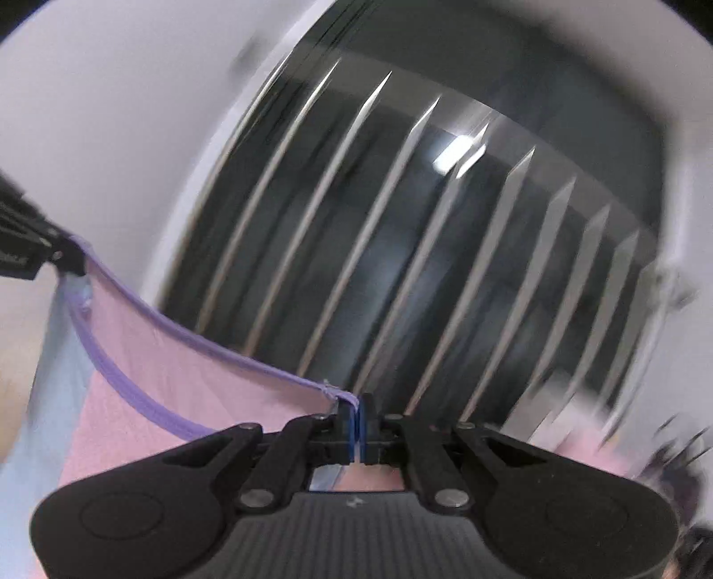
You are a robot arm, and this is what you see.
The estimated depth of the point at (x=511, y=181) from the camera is 74.5 cm.
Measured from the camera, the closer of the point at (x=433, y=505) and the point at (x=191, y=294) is the point at (x=433, y=505).
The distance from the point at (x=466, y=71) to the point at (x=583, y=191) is 50.1 cm.
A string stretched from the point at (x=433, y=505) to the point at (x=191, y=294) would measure 85.9 cm.
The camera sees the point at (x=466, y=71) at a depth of 75.3 cm.
